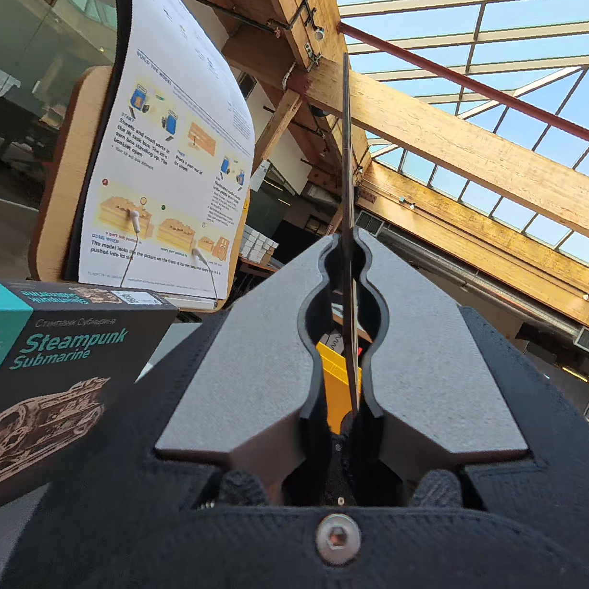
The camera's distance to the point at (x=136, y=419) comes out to 76 mm.
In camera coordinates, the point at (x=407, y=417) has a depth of 69 mm.
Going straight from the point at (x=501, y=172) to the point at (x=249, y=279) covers 3250 mm.
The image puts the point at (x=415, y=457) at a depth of 67 mm.
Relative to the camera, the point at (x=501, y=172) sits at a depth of 4246 mm.
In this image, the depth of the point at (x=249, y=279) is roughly 4581 mm.
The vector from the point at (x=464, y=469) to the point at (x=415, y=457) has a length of 9 mm.
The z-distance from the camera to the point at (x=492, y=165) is 4284 mm.
